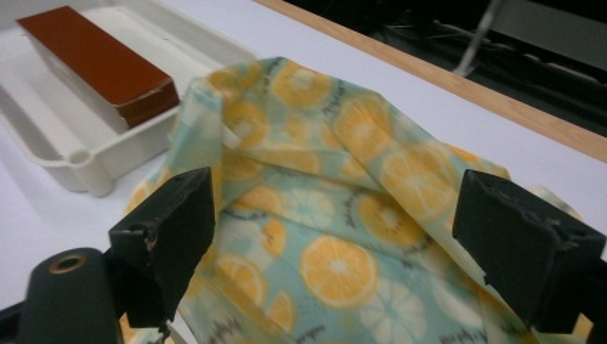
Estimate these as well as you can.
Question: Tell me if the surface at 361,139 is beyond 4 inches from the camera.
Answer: yep

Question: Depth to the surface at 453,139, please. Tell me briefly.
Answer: The surface at 453,139 is at a depth of 0.314 meters.

